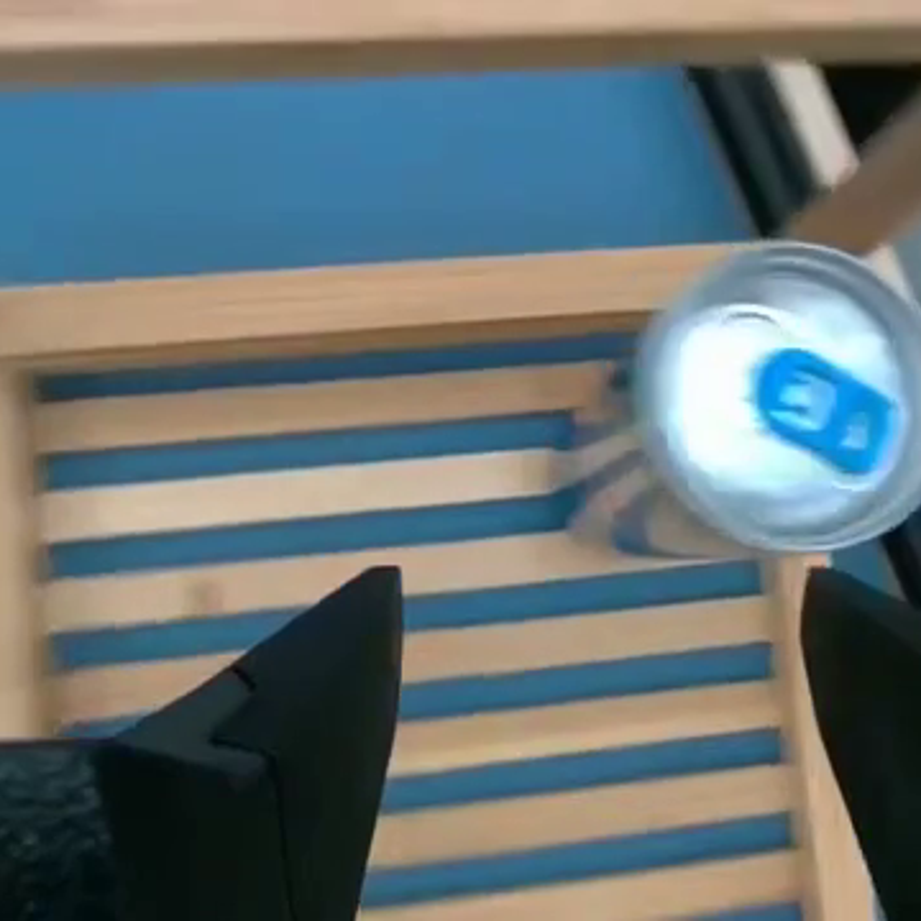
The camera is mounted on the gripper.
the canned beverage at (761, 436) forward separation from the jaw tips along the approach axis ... 25 mm
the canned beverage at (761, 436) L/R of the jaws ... right
